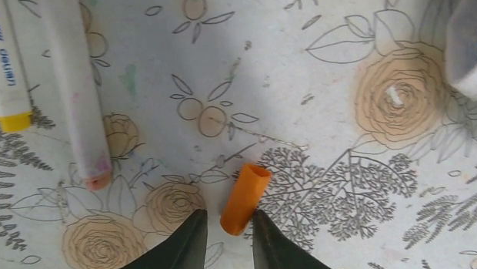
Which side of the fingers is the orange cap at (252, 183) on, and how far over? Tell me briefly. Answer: About 1.0cm right.
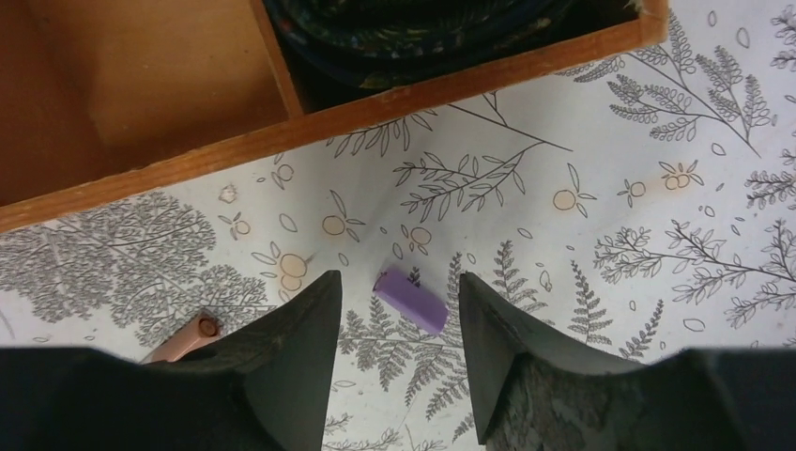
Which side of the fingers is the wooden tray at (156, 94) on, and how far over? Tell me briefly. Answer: About 8.3cm left.
